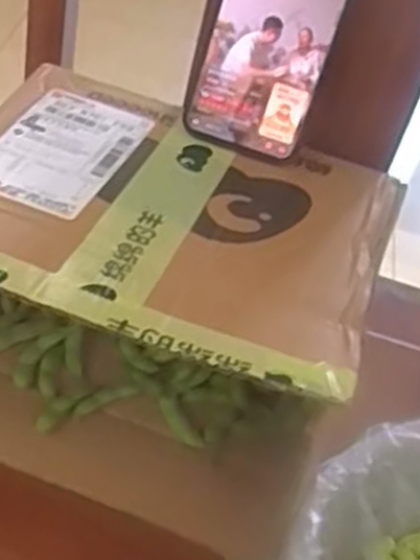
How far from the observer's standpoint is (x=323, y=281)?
442 mm

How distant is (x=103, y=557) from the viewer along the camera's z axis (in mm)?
466

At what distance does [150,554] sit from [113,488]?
0.058 metres

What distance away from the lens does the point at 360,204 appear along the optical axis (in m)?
0.504

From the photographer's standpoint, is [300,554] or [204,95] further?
[204,95]

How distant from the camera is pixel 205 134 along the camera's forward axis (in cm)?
52.7

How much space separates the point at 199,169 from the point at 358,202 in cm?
9.6

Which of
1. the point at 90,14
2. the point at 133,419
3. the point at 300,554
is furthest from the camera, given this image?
the point at 90,14

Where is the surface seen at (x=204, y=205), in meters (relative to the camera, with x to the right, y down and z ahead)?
(-0.004, -0.042, 0.476)

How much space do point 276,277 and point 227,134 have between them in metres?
0.126

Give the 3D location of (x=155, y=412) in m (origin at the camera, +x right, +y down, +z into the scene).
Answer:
(-0.034, 0.082, 0.512)

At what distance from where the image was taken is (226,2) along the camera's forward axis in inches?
19.61

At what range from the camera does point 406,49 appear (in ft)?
1.673

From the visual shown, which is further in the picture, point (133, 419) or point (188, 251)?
point (133, 419)

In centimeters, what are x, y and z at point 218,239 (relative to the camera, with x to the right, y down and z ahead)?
(0.4, -2.2, 45.6)

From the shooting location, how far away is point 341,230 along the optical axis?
1.569ft

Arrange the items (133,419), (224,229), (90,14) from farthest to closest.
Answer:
(90,14), (133,419), (224,229)

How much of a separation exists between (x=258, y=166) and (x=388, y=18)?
11.3 centimetres

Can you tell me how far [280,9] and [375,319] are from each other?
0.843ft

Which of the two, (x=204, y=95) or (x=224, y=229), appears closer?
(x=224, y=229)

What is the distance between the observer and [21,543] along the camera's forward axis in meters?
0.460

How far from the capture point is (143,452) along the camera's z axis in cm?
51.4

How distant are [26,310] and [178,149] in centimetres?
14.0
